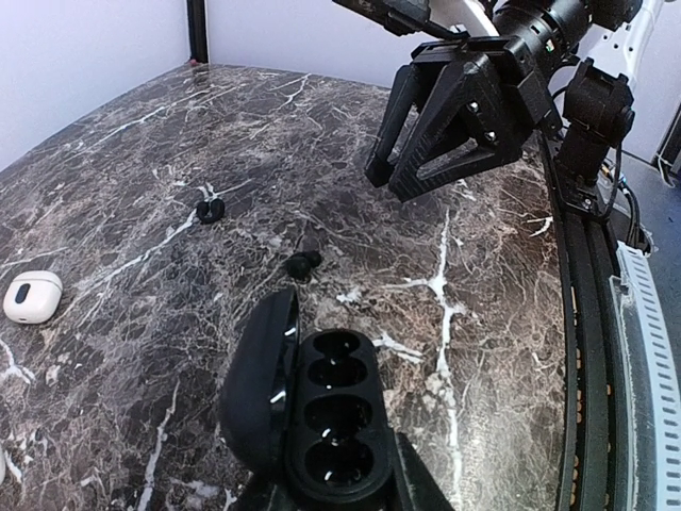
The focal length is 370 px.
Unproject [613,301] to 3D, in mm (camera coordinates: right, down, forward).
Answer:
(258, 41, 264)

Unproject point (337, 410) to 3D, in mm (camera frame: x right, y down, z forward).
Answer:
(2, 40, 89)

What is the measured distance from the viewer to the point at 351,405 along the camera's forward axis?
0.291 feet

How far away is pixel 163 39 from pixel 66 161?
410mm

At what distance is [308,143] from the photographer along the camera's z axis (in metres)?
0.41

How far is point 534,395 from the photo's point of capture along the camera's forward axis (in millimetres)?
206

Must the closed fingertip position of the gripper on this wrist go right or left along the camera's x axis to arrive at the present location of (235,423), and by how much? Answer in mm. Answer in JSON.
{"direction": "left", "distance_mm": 22}

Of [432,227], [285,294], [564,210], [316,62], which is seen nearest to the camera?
[285,294]

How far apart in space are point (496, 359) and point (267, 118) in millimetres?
400

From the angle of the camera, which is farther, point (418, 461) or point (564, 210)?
point (564, 210)

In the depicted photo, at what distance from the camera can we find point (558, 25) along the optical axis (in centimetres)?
16.8

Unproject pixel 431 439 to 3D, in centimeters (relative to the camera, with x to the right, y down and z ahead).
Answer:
(5.7, 10.5, 18.7)

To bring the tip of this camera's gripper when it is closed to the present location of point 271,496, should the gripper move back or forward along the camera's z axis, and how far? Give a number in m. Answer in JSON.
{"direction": "back", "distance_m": 0.034}

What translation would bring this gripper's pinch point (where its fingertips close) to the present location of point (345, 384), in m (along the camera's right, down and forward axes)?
(0.002, -0.016, 0.012)

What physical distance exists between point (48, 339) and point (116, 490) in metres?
0.13

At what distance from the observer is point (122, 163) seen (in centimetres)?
37.5

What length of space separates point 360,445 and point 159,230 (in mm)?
281

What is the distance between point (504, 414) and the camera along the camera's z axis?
0.20m

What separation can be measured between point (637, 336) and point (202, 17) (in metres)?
0.93

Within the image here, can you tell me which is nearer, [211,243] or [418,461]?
[418,461]

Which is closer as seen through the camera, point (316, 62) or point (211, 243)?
point (211, 243)

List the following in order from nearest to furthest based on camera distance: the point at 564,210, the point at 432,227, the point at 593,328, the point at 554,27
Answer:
1. the point at 554,27
2. the point at 593,328
3. the point at 432,227
4. the point at 564,210

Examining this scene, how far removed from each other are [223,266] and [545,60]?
268mm

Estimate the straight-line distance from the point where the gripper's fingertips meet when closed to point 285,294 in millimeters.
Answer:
48

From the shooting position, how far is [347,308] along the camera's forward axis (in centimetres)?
25.2

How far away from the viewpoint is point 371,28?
0.58 m

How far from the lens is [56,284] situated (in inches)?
8.89
